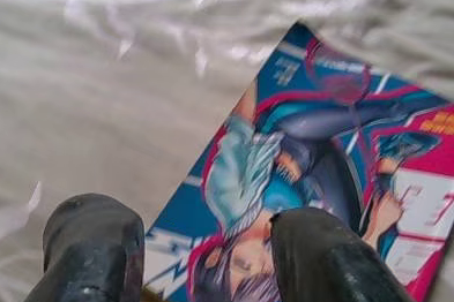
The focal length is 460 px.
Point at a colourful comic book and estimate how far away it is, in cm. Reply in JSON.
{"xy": [329, 133], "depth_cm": 29.3}
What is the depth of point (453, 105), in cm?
30.3
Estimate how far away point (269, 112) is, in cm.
29.4
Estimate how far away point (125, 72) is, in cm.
33.1
